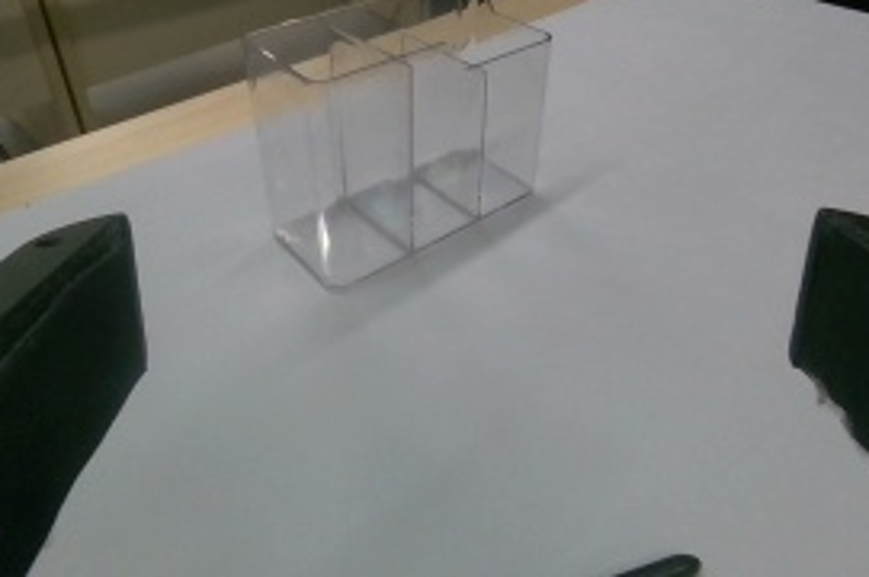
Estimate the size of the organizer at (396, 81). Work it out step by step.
True size ≈ 13.2 cm
Edges: (263, 167), (542, 93)
Size in pixels = √((542 − 263)² + (167 − 93)²) = 289 px
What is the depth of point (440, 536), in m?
0.210
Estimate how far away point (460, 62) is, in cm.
28.2
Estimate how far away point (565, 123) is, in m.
0.420
